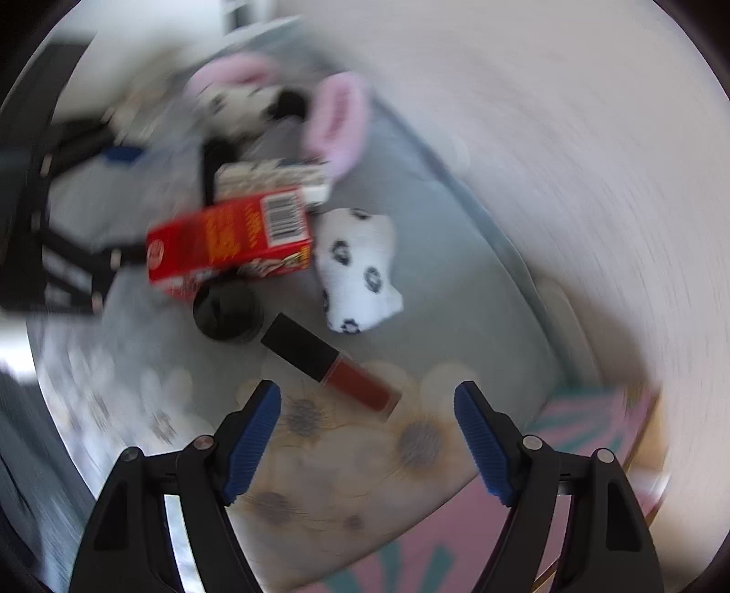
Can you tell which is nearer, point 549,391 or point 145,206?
point 145,206

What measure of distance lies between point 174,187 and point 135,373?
135 mm

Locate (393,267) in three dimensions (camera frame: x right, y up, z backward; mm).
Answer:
(22, 28, -192)

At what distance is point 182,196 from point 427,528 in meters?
0.30

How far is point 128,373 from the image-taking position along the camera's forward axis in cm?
13.8

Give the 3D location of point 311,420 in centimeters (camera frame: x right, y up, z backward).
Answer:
(-3.1, -7.0, -16.5)

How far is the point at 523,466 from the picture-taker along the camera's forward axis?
6.2 cm

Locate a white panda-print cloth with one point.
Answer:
[361, 269]

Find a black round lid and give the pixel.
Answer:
[228, 310]

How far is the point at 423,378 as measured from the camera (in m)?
0.18

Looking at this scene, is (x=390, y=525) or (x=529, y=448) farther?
(x=390, y=525)

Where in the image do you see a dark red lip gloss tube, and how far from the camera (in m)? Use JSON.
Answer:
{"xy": [333, 365], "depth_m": 0.173}

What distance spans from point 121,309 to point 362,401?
7.10 inches

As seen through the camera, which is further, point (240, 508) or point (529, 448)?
point (240, 508)

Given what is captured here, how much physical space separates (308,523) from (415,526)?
8.2 cm

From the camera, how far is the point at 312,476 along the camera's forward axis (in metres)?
0.16

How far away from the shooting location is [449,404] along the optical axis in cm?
18.6

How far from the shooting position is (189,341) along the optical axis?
6.05 inches

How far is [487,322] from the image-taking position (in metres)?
0.20

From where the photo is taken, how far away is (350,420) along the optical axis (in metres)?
0.17
